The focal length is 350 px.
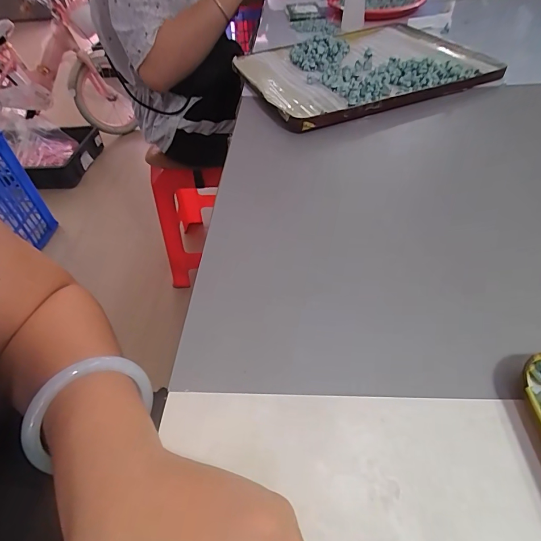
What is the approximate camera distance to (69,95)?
2.044 meters

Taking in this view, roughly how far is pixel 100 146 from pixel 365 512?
2310mm

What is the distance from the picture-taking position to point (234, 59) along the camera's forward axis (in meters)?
0.507

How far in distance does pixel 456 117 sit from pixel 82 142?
2135 mm

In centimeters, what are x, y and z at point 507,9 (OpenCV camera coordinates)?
(60.1, -66.3, 89.3)

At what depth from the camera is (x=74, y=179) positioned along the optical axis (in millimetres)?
1802

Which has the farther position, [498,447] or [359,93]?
[359,93]

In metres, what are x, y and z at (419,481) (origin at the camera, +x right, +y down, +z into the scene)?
(0.071, 0.101, 0.167)

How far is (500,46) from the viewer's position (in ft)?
3.285

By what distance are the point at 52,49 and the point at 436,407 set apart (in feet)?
8.419

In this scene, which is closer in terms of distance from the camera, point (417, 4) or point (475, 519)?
point (475, 519)

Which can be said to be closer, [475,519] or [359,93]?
[475,519]

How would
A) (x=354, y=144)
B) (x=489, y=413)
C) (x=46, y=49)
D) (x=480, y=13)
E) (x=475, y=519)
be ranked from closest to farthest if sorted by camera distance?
(x=475, y=519)
(x=489, y=413)
(x=354, y=144)
(x=480, y=13)
(x=46, y=49)

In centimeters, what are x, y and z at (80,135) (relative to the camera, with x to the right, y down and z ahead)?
(-107.8, -76.8, 199.9)

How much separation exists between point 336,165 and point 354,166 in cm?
2.1

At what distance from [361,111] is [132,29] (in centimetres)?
48.7

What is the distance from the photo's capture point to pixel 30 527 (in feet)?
0.731

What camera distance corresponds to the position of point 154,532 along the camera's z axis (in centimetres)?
11.0

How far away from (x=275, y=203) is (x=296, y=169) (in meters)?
0.091

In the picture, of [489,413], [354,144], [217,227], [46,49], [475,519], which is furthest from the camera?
[46,49]

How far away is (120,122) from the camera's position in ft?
7.225

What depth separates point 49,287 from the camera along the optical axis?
261 mm

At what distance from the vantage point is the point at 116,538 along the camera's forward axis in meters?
0.111
